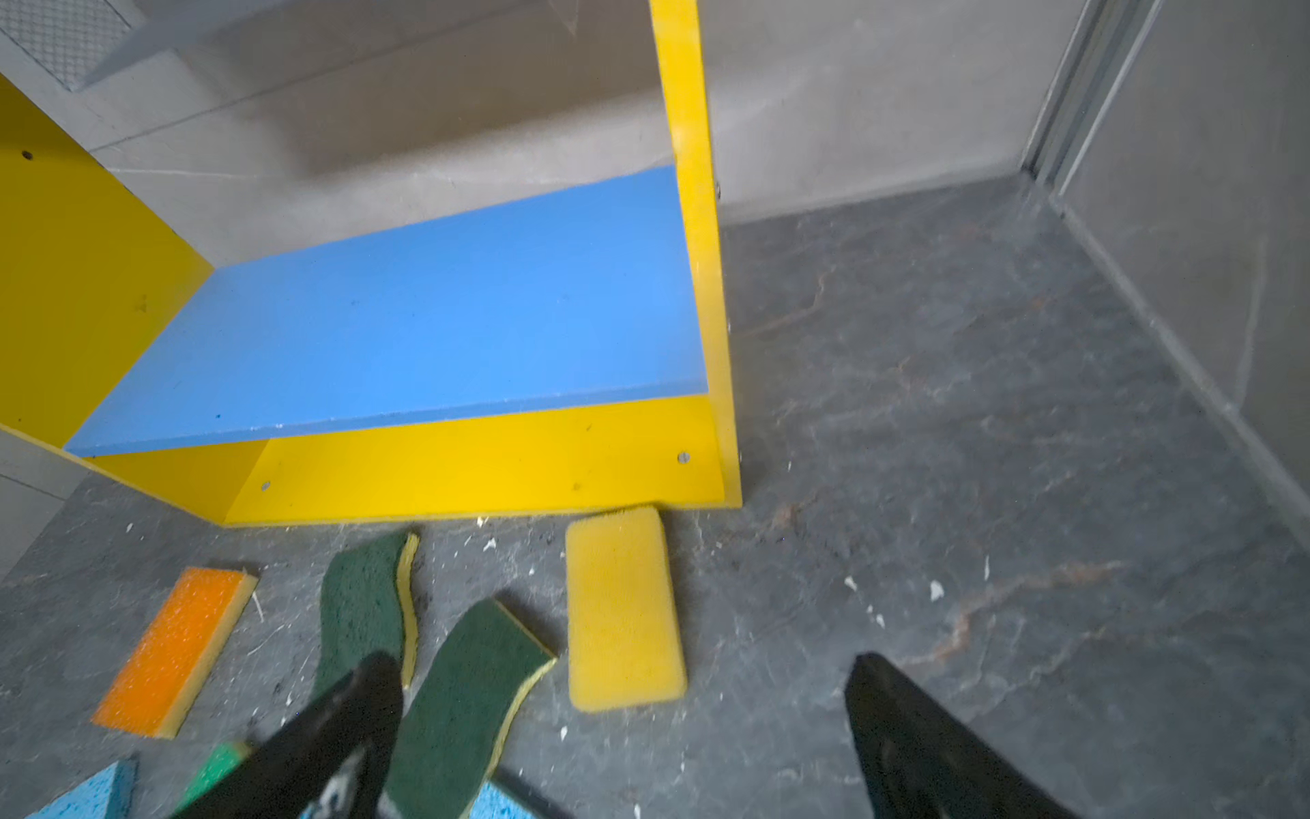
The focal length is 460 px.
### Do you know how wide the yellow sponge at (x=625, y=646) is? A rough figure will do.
3 inches

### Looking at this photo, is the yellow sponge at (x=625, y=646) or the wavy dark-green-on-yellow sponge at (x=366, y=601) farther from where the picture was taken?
the wavy dark-green-on-yellow sponge

